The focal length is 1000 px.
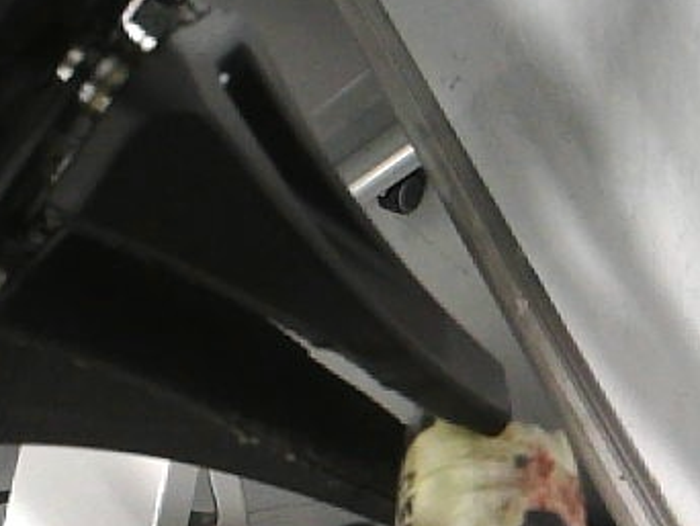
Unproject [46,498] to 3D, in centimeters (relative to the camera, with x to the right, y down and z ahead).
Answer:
(-15.8, 12.4, 53.9)

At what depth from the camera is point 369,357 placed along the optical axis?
142 mm

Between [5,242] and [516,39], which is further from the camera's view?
[516,39]

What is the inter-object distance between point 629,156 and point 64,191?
0.147 meters

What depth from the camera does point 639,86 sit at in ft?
0.725

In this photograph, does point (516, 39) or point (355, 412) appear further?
point (516, 39)

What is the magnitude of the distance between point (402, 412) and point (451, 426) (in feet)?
0.064

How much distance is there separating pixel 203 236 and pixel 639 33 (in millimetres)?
129

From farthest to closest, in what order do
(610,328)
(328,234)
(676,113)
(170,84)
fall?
(610,328)
(676,113)
(328,234)
(170,84)

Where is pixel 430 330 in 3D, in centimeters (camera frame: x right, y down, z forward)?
(1.2, 1.0, 14.9)

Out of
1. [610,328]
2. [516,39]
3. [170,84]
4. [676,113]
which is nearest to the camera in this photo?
[170,84]

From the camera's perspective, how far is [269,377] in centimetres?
15.1

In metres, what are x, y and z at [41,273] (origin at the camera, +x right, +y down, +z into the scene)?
(-0.039, 0.001, 0.132)

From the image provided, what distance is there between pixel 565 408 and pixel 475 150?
87mm

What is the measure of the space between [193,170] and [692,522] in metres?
0.162

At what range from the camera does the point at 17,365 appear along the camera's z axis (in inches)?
5.21

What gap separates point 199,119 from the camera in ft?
0.404

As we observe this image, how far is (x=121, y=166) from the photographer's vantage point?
0.399ft

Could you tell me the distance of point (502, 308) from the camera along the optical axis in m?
0.294

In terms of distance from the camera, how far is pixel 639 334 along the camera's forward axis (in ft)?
0.782

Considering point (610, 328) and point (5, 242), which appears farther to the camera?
point (610, 328)

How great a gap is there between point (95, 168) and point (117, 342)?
1.05 inches

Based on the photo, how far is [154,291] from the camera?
144mm
